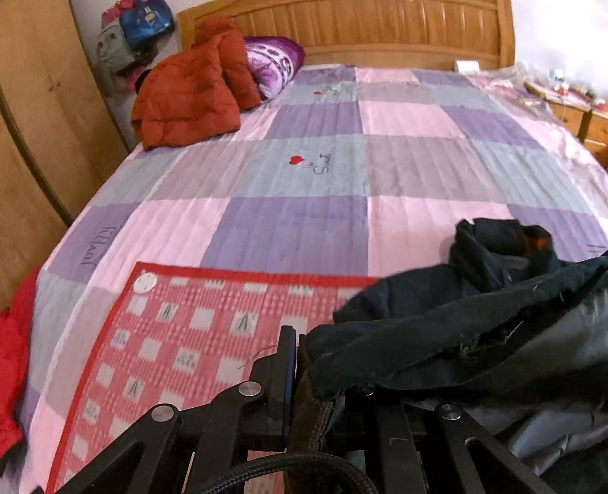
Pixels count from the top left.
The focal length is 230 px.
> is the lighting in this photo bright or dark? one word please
bright
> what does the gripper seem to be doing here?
it seems to be handling a dark piece of clothing.
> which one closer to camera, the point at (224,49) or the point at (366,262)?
the point at (366,262)
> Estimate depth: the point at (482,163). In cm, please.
Estimated at 46.6 centimetres.
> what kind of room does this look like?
a bedroom
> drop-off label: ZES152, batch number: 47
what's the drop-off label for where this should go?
the drop-off label is ZES152.
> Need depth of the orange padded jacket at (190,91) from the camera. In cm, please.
Maybe 64.2 centimetres.
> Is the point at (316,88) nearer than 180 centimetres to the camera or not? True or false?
true
